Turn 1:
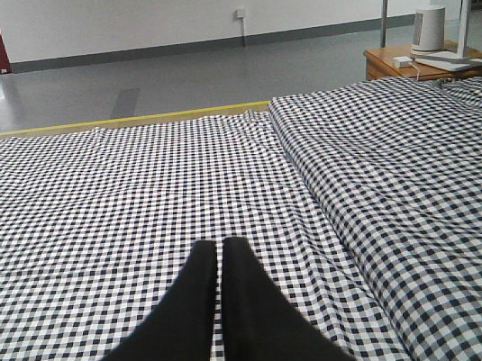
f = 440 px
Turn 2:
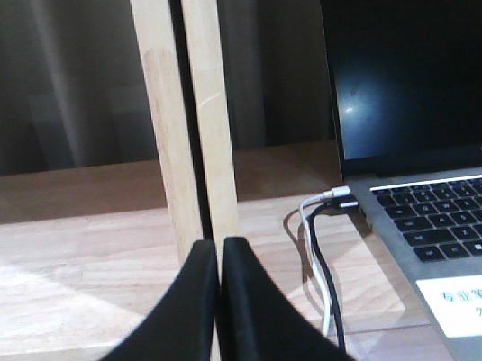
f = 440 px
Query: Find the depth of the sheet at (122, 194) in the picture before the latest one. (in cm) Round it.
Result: 108
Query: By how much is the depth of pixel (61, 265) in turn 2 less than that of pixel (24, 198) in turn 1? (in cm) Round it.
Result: 71
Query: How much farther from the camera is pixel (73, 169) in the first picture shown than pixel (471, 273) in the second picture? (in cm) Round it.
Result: 89
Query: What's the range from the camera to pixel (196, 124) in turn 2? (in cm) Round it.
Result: 26
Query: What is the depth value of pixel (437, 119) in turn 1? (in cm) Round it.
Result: 109
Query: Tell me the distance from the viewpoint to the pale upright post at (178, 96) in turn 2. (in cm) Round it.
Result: 24
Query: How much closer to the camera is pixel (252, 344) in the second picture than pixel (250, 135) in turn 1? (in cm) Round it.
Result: 124
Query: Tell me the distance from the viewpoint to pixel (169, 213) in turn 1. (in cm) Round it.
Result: 98
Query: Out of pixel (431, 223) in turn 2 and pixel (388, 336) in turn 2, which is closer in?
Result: pixel (388, 336) in turn 2
